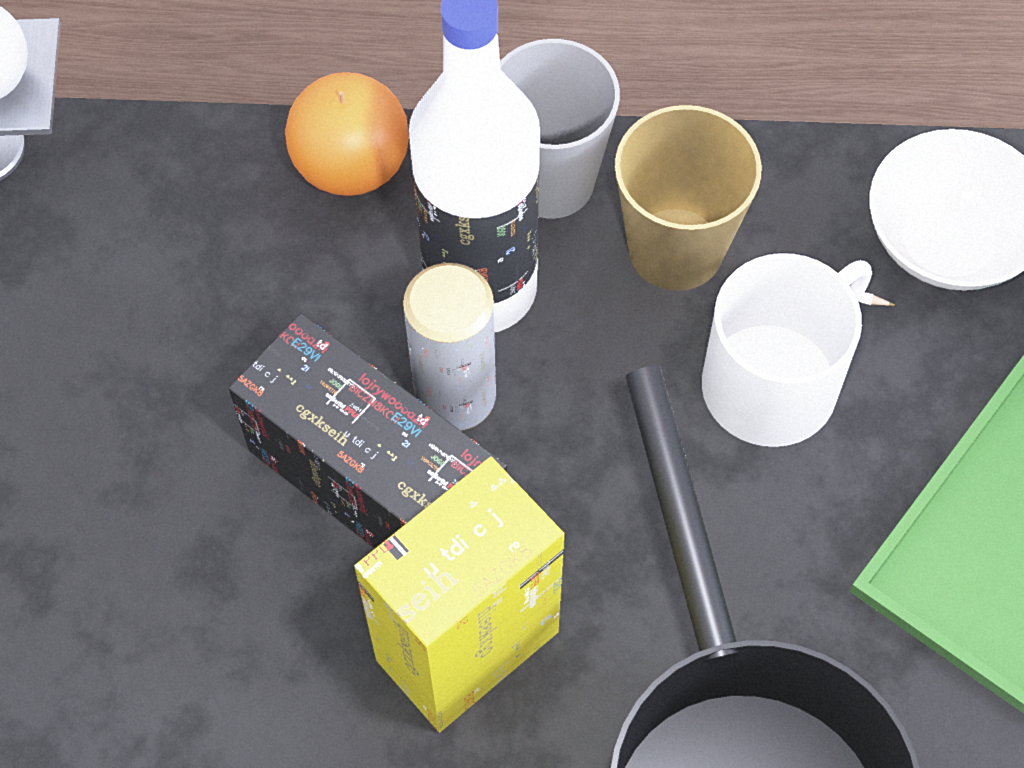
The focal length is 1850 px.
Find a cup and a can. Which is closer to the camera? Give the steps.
Cup: at (566, 116), depth ≈ 126.1 cm
Can: at (452, 342), depth ≈ 108.3 cm
Compare the depths: 108.3 < 126.1
Closer: can
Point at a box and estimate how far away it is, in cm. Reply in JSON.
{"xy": [348, 433], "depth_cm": 109.5}
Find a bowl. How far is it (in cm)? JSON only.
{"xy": [952, 209], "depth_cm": 126.6}
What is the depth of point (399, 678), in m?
1.103
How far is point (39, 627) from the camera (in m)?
1.143
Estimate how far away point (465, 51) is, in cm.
98.7
